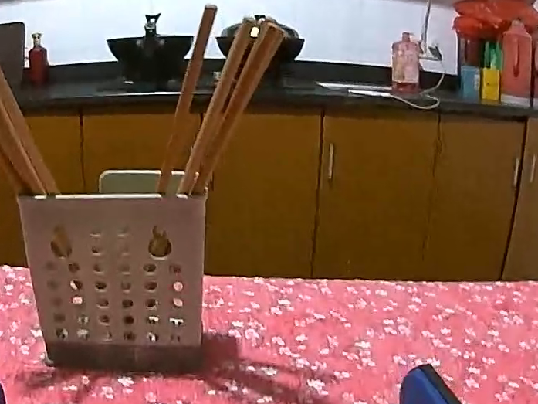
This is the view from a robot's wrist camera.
- Would the test x < width / 2 evaluate to true for the pale perforated utensil holder @ (116,266)?
A) no
B) yes
- B
- With x increasing rightward, is the step dx from the pale perforated utensil holder @ (116,266) to the image centre positive?
A) no
B) yes
- B
